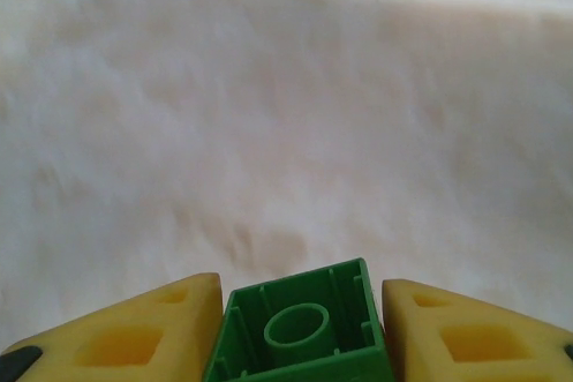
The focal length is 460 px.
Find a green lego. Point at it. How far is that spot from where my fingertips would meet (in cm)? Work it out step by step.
Where the fingertips would meet: pixel (299, 299), depth: about 9.3 cm
Green lego: pixel (300, 336), depth: about 9.6 cm
Ahead = object depth - fingertip depth = 9.6 - 9.3 = 0.3 cm
Right of the fingertips: about 0.0 cm
Down from the fingertips: about 0.9 cm
Total distance = sqrt(ahead^2 + right^2 + down^2) = sqrt(0.3^2 + 0.0^2 + 0.9^2) = 0.9 cm
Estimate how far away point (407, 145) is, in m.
0.23
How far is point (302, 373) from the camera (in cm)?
7.7
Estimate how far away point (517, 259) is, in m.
0.20
